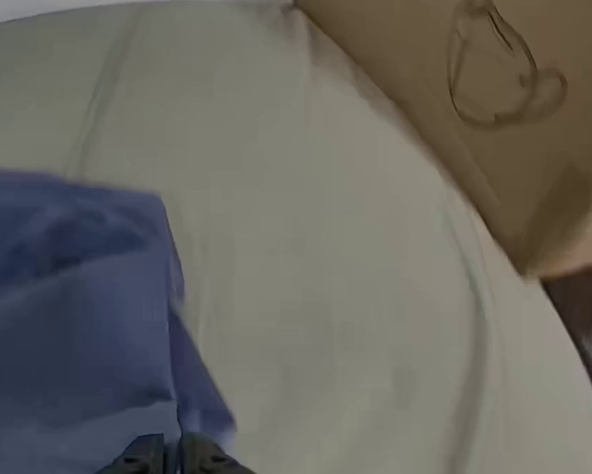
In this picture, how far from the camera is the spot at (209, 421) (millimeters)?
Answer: 167 mm from the camera.
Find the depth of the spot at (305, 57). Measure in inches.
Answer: 18.4 in from the camera.
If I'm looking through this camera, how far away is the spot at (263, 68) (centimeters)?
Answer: The depth is 41.7 cm.
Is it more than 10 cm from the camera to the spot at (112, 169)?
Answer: Yes.
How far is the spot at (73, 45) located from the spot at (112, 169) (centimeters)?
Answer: 25.9 cm
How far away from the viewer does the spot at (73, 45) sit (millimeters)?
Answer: The spot at (73, 45) sits about 388 mm away.
